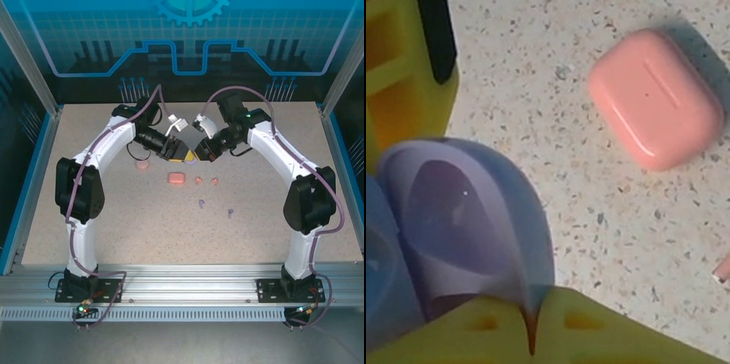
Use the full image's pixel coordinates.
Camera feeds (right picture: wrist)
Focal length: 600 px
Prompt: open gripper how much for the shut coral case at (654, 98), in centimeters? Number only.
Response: 4.4

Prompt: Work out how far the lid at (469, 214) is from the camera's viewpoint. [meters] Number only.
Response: 0.084

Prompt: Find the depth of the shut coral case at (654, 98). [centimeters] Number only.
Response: 25.5

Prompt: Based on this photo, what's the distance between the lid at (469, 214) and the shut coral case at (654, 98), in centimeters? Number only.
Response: 18.3

